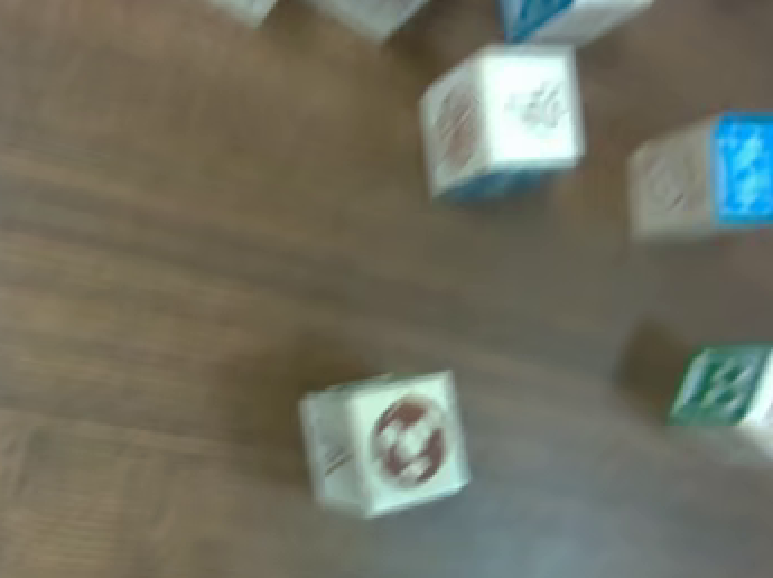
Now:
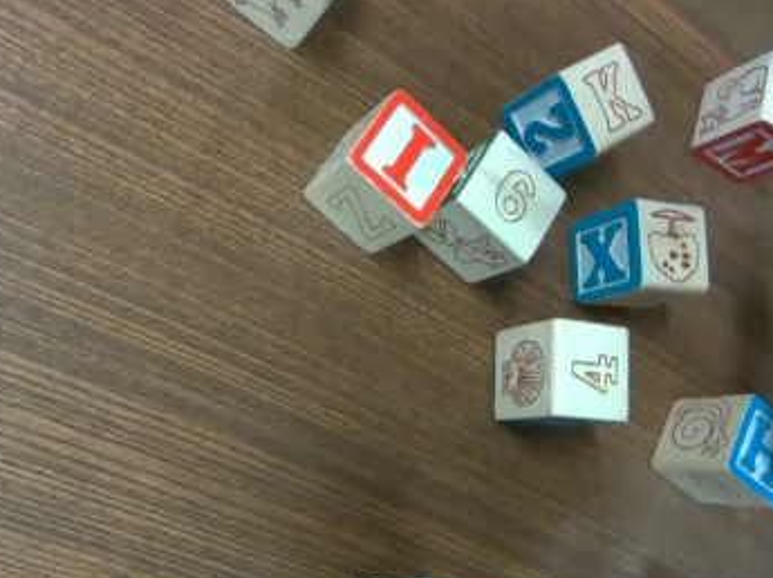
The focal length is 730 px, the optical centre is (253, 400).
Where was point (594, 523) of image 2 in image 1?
[565, 291]
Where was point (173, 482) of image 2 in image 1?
[77, 318]
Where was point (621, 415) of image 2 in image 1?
[576, 154]
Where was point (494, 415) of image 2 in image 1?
[432, 189]
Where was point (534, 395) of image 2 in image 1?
[470, 150]
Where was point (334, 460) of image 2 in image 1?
[257, 266]
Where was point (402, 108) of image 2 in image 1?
out of view
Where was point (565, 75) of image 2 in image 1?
out of view
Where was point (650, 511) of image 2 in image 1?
[627, 270]
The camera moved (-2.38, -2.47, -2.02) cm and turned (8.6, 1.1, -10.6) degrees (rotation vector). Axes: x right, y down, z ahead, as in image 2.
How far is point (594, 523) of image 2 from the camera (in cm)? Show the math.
Match in image 1: (565, 291)
Lens distortion: small
With the camera's turn undone = (565, 291) rotated by (-8.6, -1.1, 10.6) degrees = (552, 458)
Disparity in y = 458 - 523 = -65 px
Pixels from centre = 458 - 400 = 58 px
Depth = (focal length × move down - pixels from centre × move ahead) / disparity = (730 × (-2.47) - 58 × (-2.02)) / (-65) = (-1803.1 - (-117.16)) / (-65) = -1685.94 / (-65) = 25.9 cm
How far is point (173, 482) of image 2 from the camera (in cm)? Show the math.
Match in image 1: (77, 318)
Lens distortion: small
With the camera's turn undone = (77, 318) rotated by (-8.6, -1.1, 10.6) degrees = (72, 395)
Disparity in x = 72 - 173 = -101 px
Pixels from centre = 72 - 253 = -181 px
Depth = (focal length × move right - pixels from centre × move ahead) / disparity = (730 × (-2.38) - (-181) × (-2.02)) / (-101) = (-1737.4 - 365.62) / (-101) = -2103.02 / (-101) = 20.8 cm
